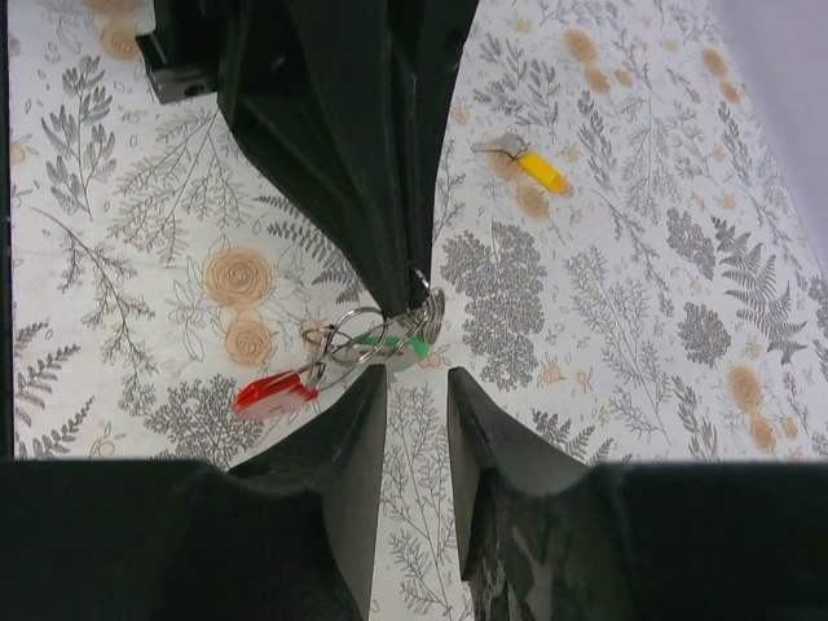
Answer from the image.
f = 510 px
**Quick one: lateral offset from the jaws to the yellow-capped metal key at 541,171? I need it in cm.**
Right 10.1 cm.

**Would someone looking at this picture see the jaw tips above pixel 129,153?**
No.

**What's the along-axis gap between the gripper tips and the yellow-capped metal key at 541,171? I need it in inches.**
11.0 in.

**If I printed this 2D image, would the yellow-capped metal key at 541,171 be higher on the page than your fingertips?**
Yes.

